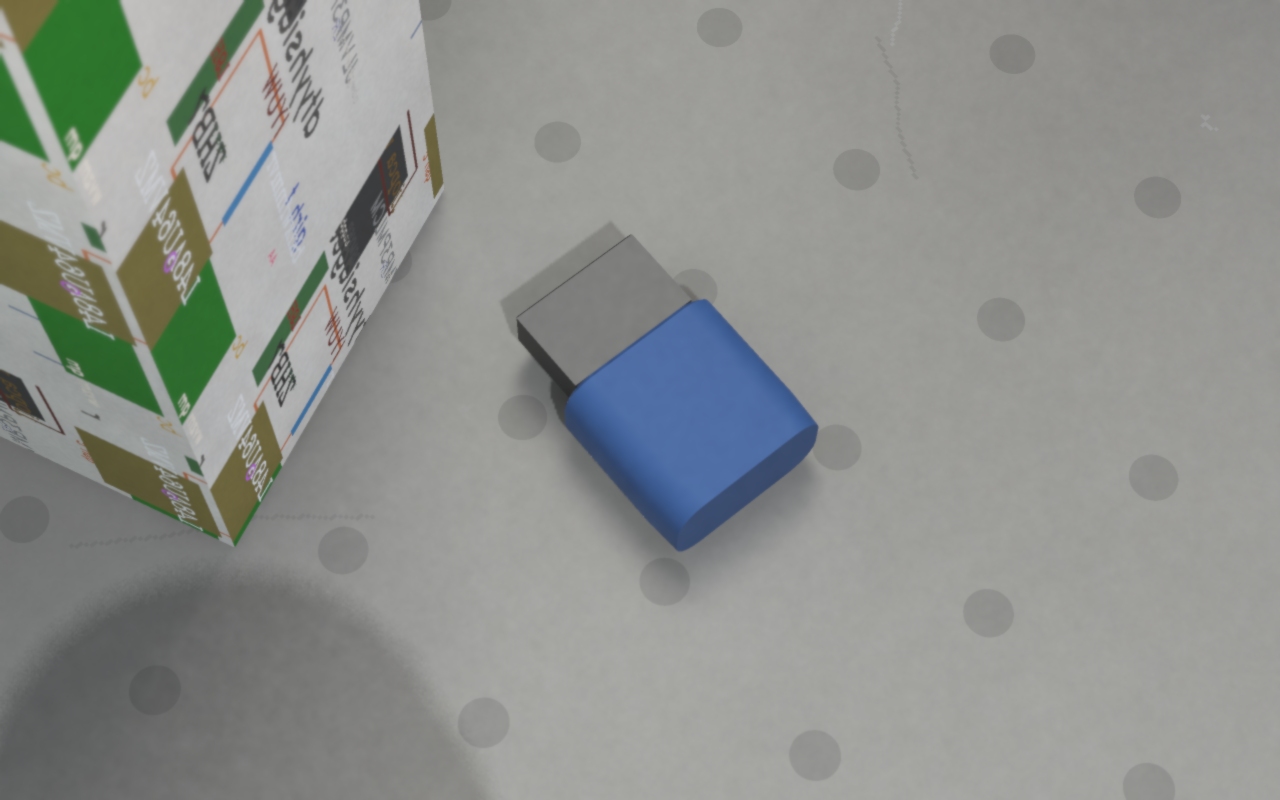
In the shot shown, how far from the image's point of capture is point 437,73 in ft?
1.218

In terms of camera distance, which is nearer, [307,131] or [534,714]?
[307,131]

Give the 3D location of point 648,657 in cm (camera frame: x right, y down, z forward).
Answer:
(0.1, 3.6, 33.5)

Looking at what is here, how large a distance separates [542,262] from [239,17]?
10.5 cm

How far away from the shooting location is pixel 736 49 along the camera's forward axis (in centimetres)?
37.4

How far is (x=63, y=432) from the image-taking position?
327 millimetres

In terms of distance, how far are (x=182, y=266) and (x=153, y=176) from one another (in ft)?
0.068

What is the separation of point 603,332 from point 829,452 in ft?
0.125

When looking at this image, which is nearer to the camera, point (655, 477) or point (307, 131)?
point (307, 131)

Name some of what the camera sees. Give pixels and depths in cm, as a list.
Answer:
- plug (665, 393): 33.4 cm

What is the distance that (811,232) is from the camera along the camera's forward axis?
361 millimetres

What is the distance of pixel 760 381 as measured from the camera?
0.335 metres

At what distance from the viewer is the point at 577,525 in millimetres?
342

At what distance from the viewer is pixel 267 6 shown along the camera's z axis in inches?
10.46

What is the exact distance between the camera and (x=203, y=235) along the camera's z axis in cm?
27.7

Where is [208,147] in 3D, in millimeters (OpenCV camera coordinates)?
(-48, -28, 267)

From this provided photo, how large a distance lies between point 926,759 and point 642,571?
0.157 ft
